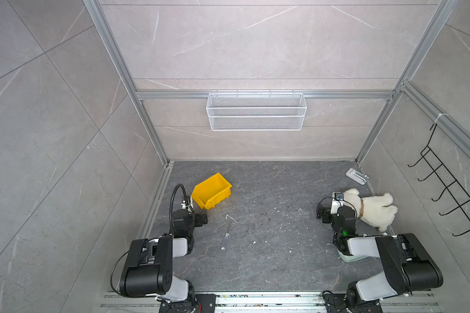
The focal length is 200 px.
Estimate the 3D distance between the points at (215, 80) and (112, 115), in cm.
44.6
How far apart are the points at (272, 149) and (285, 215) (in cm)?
41.8
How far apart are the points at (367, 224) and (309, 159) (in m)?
0.492
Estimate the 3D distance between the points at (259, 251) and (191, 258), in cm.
29.3
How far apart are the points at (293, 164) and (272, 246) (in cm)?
52.6
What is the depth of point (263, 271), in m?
0.833
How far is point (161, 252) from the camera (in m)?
0.476
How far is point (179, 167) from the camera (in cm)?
121.2
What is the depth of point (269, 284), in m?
0.801
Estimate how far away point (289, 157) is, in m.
1.270
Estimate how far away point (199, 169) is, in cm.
119.6
